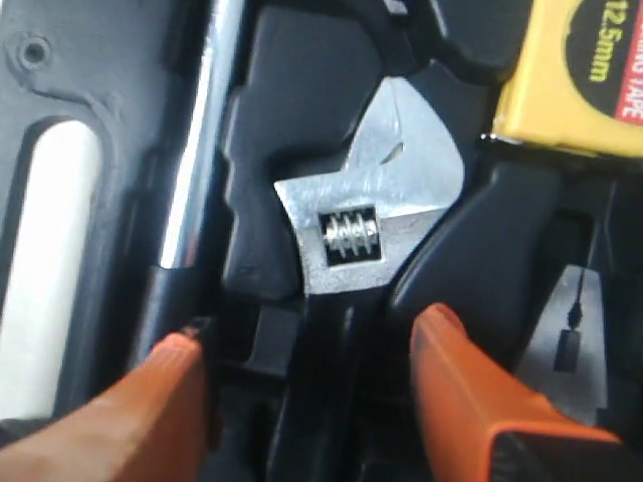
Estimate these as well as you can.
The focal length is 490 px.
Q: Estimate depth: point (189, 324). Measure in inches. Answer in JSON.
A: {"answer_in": 4.3}
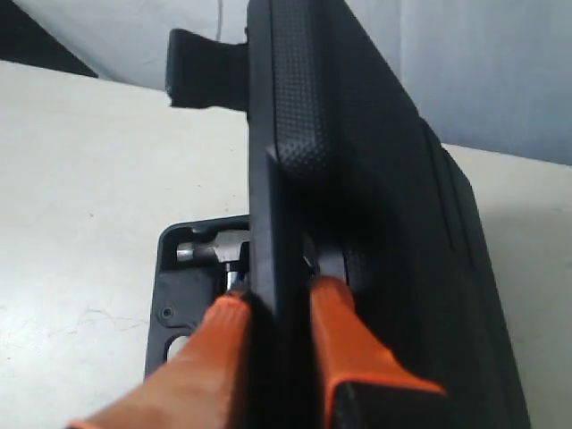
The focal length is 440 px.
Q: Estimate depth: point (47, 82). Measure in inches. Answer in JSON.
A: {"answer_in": 19.8}
